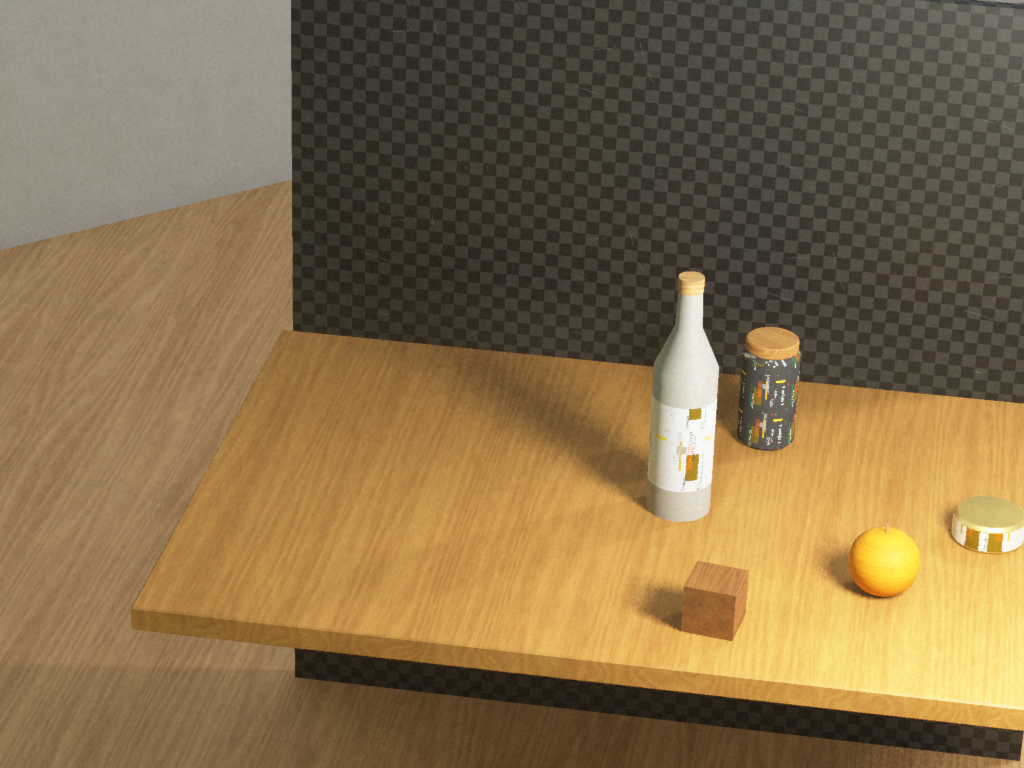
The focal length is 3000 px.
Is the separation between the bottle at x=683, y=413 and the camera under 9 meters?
Yes
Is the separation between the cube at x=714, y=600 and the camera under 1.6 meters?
No
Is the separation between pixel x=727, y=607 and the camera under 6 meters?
Yes
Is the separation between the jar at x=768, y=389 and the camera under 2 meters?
No
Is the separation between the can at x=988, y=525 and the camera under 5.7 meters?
Yes
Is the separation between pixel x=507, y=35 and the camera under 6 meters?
Yes
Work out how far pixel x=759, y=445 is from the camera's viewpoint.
3.69 meters
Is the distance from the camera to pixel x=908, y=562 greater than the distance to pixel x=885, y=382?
No
